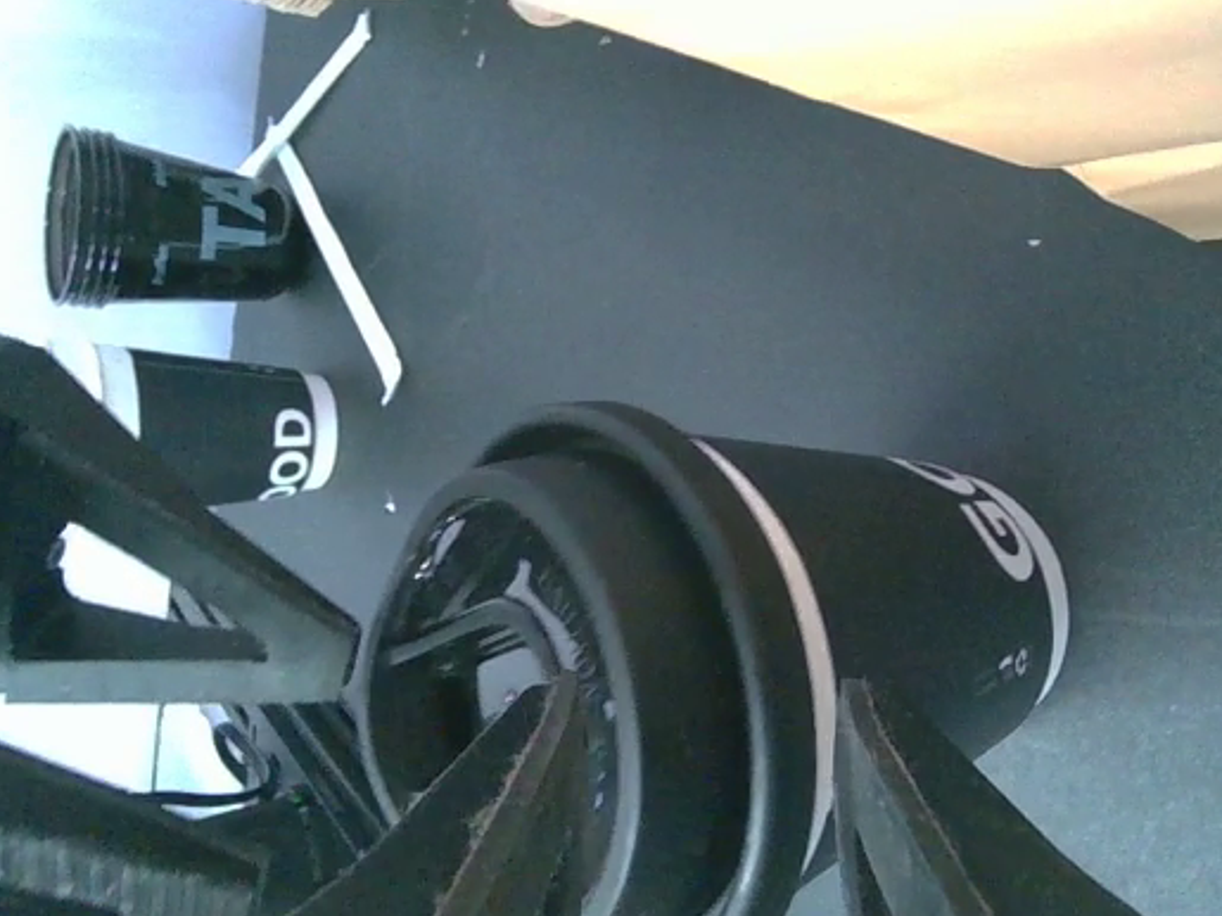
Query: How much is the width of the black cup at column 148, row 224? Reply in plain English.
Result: The true width of the black cup at column 148, row 224 is 0.070 metres.
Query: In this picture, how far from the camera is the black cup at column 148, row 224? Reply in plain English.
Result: The depth of the black cup at column 148, row 224 is 0.445 metres.
